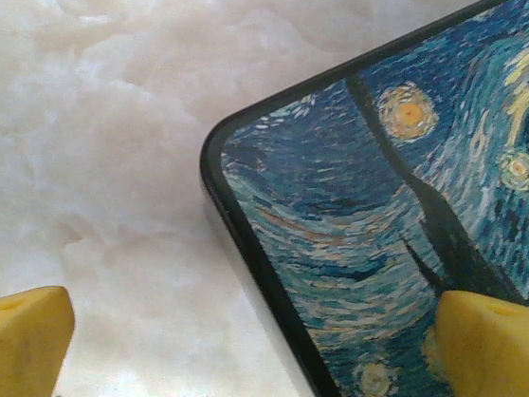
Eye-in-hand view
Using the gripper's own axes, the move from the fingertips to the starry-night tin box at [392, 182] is four centimetres right, three centimetres up and two centimetres forward.
